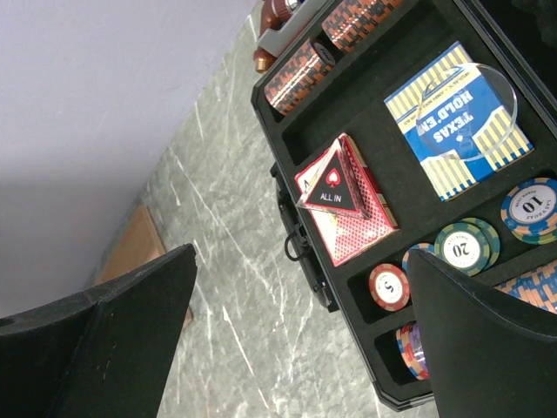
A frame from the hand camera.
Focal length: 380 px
1. Out of point (339,62) and point (63,109), which one is the farther away?
point (63,109)
2. Out of point (525,388) and point (312,296), which one is the farther away?
point (312,296)
3. Out of point (192,127) and point (517,207), which one is the farther away?
point (192,127)
4. What distance separates point (402,73) from the camera? [centimeters]
30.3 centimetres
5. Roughly how far is point (517,207) from point (402,73) in the actual scene? [centimeters]
14.3 centimetres
6. Measure the straight-line distance from point (192,127) to point (63,109). [centimeters]
16.2 centimetres
